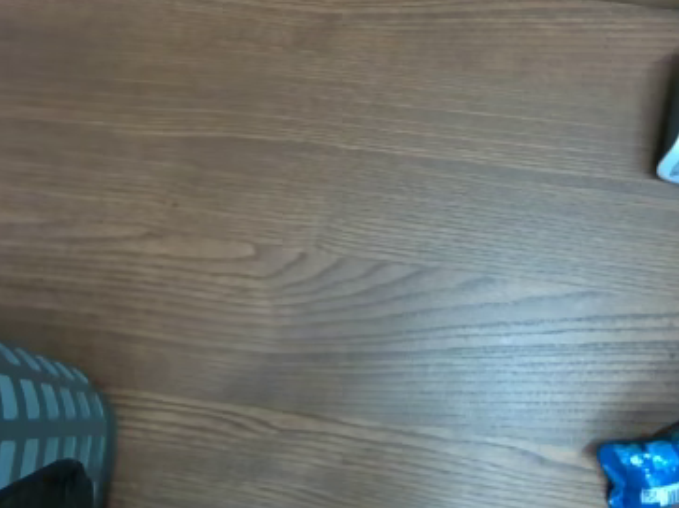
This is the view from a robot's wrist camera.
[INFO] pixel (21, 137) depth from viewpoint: 0.529 meters
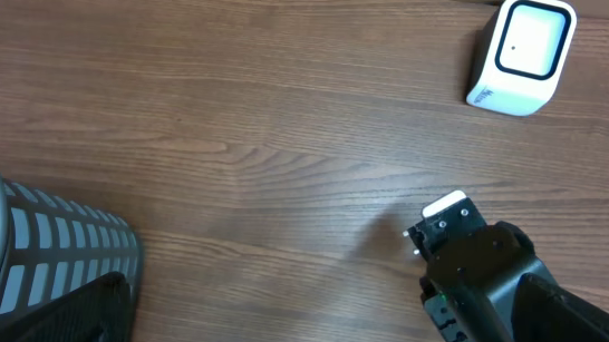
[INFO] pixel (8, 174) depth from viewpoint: 0.480 meters
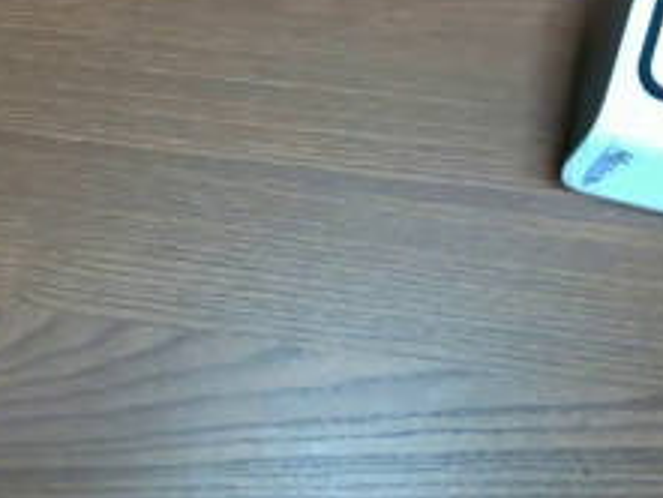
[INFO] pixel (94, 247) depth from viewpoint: 0.468 meters
